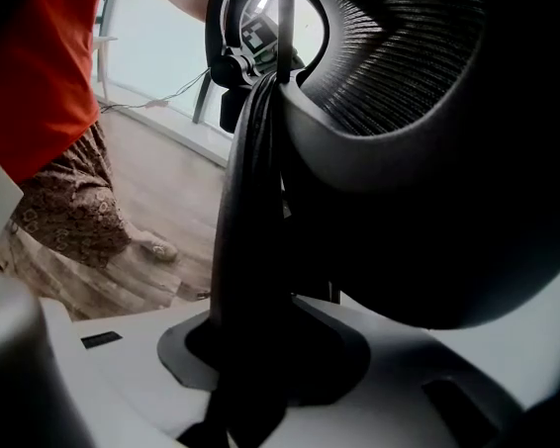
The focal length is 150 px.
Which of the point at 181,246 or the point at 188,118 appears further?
the point at 188,118

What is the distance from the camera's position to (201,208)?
1.03 metres

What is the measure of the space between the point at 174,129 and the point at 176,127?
0.04 metres

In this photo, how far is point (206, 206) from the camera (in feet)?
3.48

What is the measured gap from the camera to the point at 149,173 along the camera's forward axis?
2.841 ft

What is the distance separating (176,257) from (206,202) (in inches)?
18.82

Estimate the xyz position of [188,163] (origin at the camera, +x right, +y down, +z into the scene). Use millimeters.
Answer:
(-801, -527, 1112)

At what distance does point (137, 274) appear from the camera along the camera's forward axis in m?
0.61

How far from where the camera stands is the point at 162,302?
642 mm

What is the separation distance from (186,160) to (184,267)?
0.93m

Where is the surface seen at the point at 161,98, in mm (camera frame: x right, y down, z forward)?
(-1203, -1291, 964)

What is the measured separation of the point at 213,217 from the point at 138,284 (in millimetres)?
668

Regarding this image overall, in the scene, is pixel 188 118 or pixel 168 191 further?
pixel 188 118

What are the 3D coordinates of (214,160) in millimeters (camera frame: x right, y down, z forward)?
(-626, -604, 1272)

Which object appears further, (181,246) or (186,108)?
(186,108)

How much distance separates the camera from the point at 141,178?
814 millimetres

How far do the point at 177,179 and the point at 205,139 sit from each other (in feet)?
1.70

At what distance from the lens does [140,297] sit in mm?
580

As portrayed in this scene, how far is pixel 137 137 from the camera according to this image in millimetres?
876

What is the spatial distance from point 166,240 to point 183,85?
1384mm

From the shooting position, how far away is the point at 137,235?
68.3 cm
